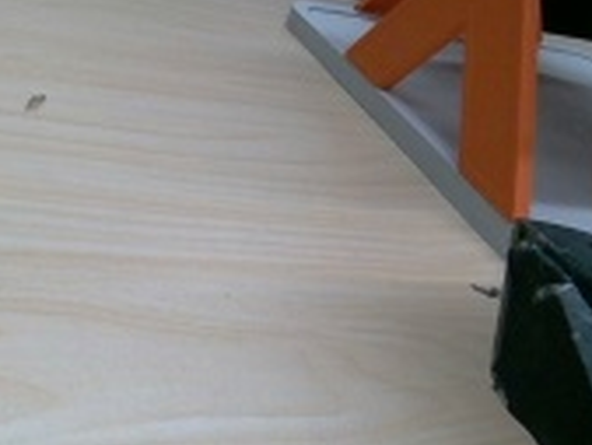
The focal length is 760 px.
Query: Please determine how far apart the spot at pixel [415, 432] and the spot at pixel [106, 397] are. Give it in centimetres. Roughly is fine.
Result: around 8 centimetres
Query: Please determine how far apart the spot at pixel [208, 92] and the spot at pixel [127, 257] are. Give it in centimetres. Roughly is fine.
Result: around 13 centimetres
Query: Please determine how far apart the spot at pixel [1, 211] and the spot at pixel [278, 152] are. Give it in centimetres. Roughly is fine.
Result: around 12 centimetres
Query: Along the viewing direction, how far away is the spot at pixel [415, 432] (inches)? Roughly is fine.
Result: around 8 inches
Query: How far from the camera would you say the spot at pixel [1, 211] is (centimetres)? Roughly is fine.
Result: around 22 centimetres
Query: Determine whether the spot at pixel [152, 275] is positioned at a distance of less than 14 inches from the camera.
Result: yes
